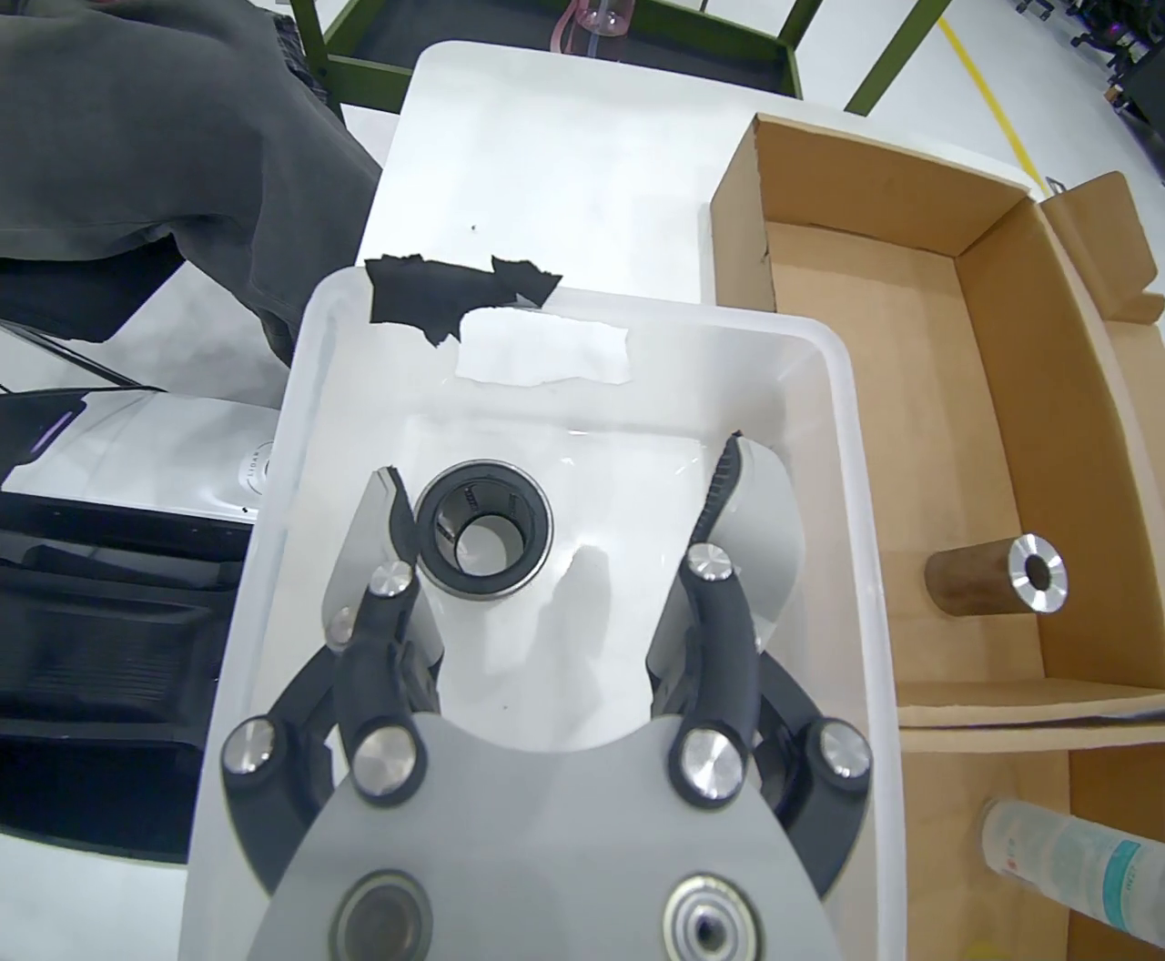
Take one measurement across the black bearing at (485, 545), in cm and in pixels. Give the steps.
True size ≈ 5.2 cm
Edges: (481, 460), (488, 601)
Size in the image = sqrt((488 - 481)^2 + (601 - 460)^2) = 141 px
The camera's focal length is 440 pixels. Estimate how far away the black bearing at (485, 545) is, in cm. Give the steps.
Depth = focal length * true size / size in the image = 440 * 5.2 / 141 = 16.2 cm
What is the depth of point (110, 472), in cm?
41.4
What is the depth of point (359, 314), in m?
0.16
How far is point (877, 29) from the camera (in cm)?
166.5
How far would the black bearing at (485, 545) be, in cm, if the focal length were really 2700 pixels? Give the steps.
Depth = focal length * true size / size in the image = 2700 * 5.2 / 141 = 99.6 cm
